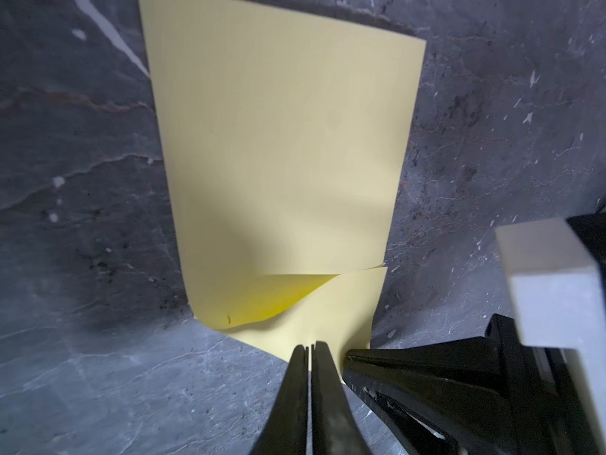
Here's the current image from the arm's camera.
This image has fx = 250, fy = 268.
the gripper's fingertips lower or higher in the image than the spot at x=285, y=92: lower
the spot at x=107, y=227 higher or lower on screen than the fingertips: higher
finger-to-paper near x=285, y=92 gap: 9 centimetres
